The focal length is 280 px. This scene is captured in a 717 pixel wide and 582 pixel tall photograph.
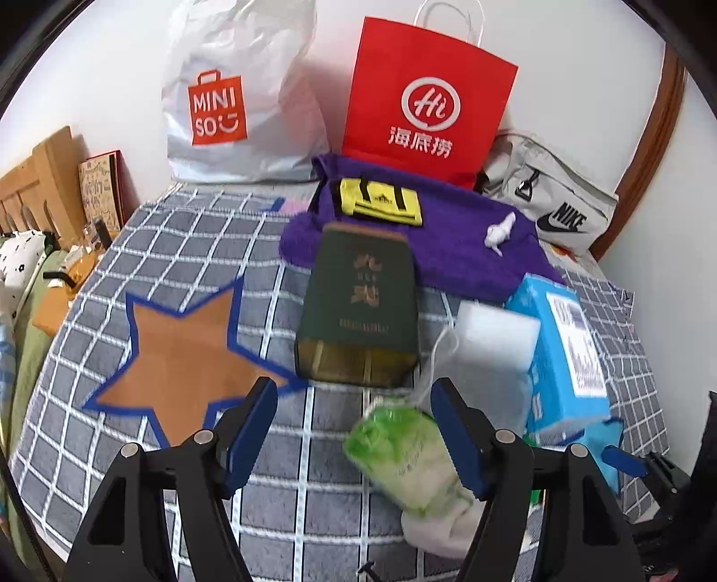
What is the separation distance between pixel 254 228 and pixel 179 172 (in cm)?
20.1

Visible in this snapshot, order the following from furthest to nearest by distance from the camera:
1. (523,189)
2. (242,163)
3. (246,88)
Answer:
(523,189) → (242,163) → (246,88)

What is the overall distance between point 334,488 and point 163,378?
6.09 inches

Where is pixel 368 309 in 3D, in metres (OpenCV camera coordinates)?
(0.009, -0.001, 0.176)

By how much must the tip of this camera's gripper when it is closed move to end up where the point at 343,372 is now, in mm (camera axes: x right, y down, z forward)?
(-8, 8, 60)

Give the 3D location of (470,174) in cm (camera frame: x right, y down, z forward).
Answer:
(18.9, -22.1, 37.8)

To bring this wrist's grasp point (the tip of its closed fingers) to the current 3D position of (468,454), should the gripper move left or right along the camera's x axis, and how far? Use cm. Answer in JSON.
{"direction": "right", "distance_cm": 3.5}

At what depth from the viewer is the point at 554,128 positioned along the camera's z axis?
36.5 centimetres

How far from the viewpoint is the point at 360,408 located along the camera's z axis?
19.7 cm

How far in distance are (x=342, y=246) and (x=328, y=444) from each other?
148mm

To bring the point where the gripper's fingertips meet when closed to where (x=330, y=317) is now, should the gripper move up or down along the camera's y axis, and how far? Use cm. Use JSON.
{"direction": "up", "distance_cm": 3.1}

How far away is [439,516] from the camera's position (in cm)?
12.8

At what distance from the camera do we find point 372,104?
0.31m

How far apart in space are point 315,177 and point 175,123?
23.3 cm

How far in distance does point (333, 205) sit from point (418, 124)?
0.620 feet

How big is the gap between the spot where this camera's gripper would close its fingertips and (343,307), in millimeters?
58

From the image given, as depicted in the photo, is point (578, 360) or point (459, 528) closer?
point (459, 528)

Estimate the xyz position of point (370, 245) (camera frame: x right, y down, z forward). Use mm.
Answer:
(13, -53, 217)

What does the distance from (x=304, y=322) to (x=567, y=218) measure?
51.1cm

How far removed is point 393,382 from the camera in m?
0.20

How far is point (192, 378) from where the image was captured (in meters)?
0.18

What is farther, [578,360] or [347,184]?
[347,184]

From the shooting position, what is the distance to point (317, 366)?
186 millimetres

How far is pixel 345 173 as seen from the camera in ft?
1.24

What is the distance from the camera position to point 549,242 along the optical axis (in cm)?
43.7

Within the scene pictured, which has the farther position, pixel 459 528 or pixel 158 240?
pixel 158 240

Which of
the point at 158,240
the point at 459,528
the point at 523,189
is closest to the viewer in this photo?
the point at 459,528
